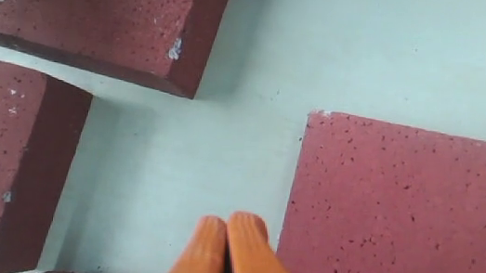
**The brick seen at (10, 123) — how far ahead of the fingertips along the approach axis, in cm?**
~15.3 centimeters

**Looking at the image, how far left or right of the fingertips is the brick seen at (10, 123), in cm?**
Left 12.6 centimeters

